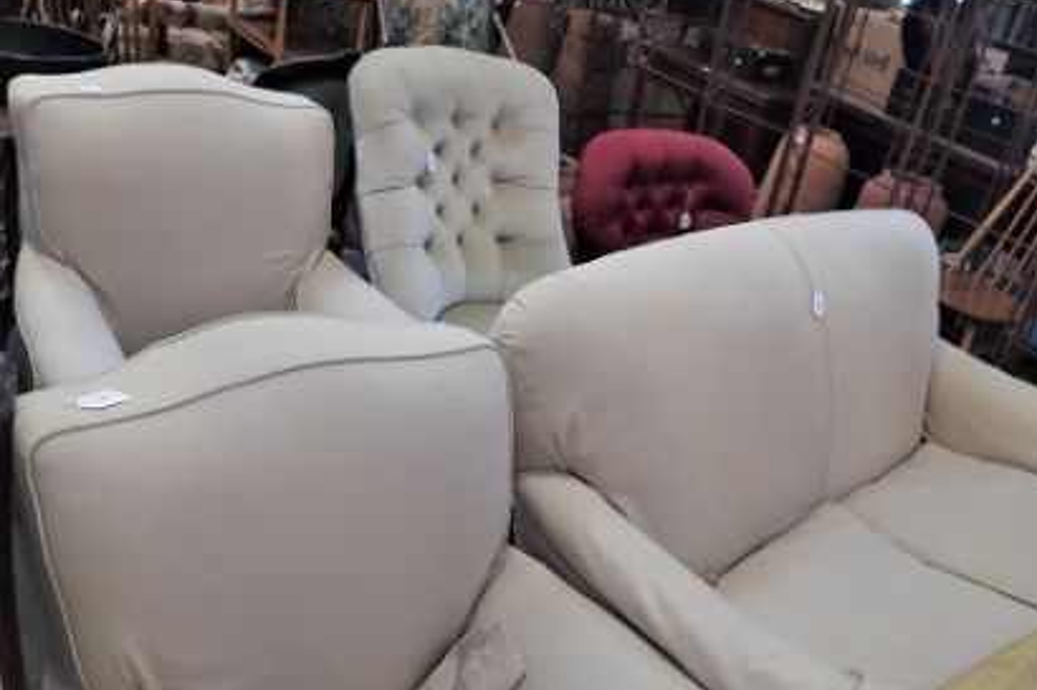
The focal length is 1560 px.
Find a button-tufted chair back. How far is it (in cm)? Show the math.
Location: (456, 178)
Edges: (436, 46), (479, 329)
Size in pixels = √((479 − 436)² + (329 − 46)²) = 286 px
True size ≈ 59.0 cm
Distance from the camera = focal length × true size ÷ size in pixels = 1560 × 59.0 ÷ 286 = 321.8 cm
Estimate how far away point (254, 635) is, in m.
1.939
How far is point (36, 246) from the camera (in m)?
2.602
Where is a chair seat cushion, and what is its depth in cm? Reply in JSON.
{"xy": [1010, 526], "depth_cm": 278.6}
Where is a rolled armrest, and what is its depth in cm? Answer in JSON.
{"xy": [704, 630], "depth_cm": 211.1}
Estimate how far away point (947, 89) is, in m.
3.941
